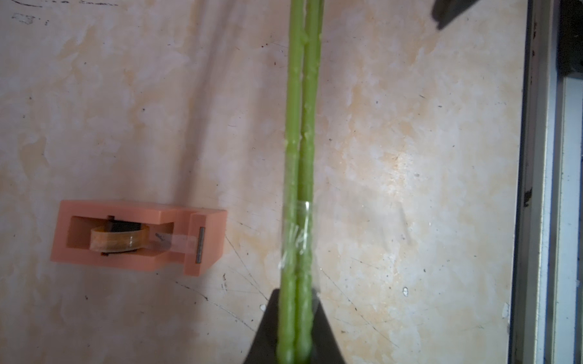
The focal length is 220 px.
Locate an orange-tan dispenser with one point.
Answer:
[136,235]

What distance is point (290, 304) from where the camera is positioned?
6.0cm

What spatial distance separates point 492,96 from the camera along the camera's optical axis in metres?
0.23

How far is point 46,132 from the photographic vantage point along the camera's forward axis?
0.741 feet

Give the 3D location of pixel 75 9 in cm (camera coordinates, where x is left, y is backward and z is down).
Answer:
(23.5, -23.4, -17.6)

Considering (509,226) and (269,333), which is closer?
(269,333)

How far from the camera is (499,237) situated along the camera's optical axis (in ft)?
0.73

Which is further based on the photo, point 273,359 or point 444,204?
point 444,204

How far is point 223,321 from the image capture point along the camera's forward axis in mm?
216

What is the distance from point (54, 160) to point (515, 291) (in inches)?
19.08

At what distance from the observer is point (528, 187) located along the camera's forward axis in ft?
0.75

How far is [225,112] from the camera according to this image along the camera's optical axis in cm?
22.9

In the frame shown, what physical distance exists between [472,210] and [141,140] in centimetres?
34.9

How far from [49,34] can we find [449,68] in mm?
435

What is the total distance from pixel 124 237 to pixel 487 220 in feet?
1.09

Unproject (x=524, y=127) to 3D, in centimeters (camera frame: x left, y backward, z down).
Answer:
(-25.1, -23.1, -5.6)

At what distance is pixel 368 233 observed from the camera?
0.22 meters
